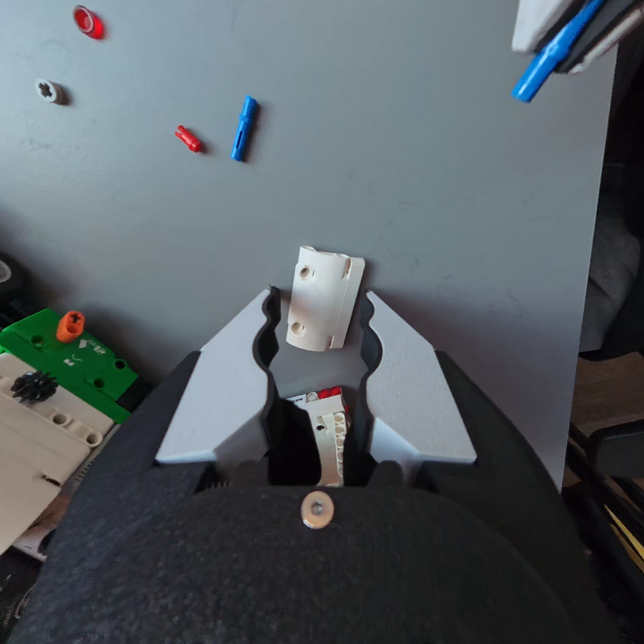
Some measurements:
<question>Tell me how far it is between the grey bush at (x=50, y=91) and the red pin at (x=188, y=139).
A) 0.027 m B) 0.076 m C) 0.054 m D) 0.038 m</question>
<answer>C</answer>
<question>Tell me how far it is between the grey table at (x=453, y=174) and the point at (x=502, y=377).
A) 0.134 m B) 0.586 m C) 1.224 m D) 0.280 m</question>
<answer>A</answer>
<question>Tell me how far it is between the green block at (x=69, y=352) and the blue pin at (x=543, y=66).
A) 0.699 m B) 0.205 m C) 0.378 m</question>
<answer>B</answer>
